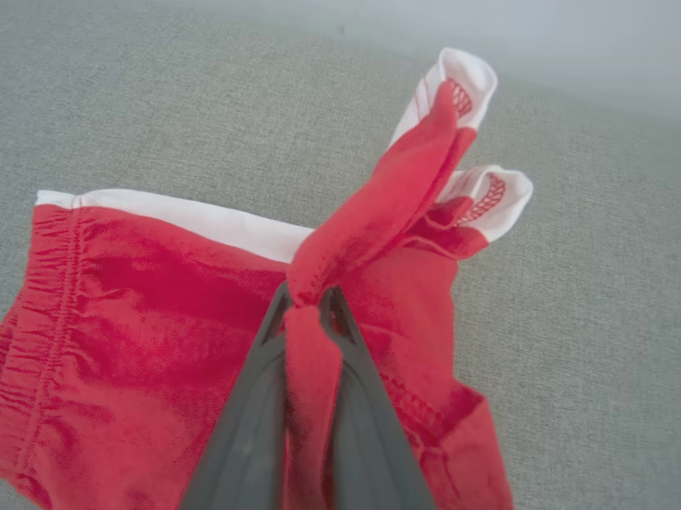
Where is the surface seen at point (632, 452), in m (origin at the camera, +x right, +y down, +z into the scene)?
(0.150, 0.101, 0.177)

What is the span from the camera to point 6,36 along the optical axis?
23.9cm

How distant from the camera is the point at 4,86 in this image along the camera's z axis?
0.718ft

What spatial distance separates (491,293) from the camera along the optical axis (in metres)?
0.199

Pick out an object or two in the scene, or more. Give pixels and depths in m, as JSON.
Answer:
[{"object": "elastic waistband", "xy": [49, 297], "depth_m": 0.143}]

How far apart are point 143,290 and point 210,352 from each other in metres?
0.040

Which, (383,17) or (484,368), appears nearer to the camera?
(484,368)

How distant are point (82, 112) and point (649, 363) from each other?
0.363 metres

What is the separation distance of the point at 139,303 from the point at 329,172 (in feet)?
0.418

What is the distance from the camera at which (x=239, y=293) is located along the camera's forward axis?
0.156 meters

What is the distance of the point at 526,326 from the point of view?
194 millimetres

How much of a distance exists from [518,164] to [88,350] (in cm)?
26.0

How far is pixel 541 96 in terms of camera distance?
273mm

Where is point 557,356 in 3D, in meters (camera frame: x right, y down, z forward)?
(0.115, 0.054, 0.190)

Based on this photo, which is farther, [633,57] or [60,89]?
[633,57]

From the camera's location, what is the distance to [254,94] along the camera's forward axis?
240mm

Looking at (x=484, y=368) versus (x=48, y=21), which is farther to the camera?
(x=48, y=21)

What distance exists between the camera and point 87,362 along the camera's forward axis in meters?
0.139
